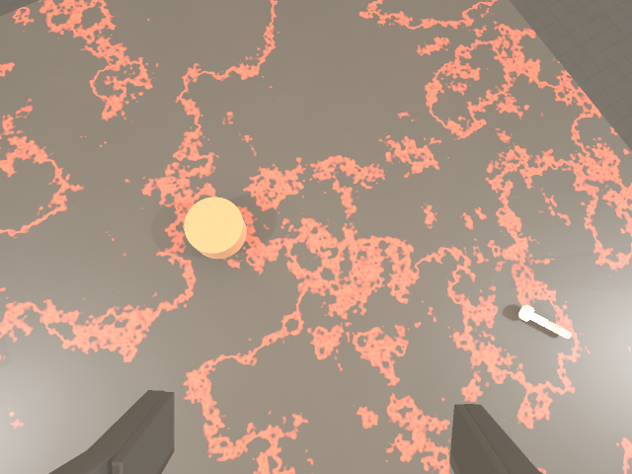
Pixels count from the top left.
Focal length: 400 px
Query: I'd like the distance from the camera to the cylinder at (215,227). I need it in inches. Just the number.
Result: 10.9
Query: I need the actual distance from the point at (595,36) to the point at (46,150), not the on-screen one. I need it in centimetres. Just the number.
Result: 162.7
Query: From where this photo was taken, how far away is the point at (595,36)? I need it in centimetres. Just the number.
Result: 131.3
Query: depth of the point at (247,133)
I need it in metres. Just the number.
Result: 0.318
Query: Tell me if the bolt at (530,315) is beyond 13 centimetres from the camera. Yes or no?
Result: yes
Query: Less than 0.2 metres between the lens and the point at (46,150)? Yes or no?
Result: no
